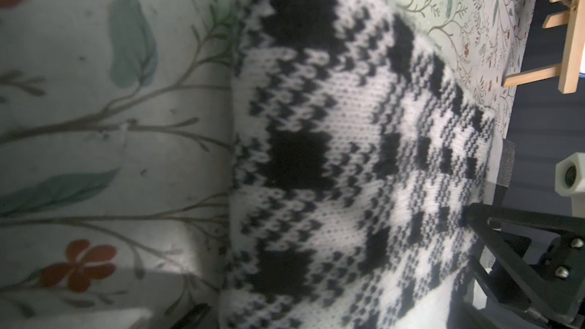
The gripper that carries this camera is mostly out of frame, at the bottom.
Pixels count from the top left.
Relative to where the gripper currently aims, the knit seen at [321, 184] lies three millimetres left and forty-nine millimetres up.
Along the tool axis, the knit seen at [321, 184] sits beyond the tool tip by eight millimetres.
